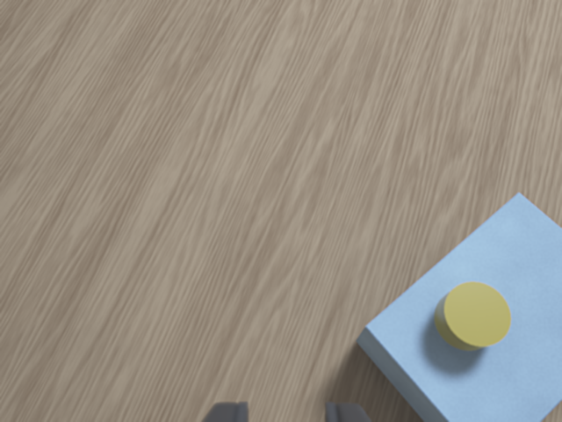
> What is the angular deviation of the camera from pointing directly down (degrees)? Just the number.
23
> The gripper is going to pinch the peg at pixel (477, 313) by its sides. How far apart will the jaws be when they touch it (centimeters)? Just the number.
2.4
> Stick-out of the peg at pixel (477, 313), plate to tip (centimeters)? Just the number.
1.6
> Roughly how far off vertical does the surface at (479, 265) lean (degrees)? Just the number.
90
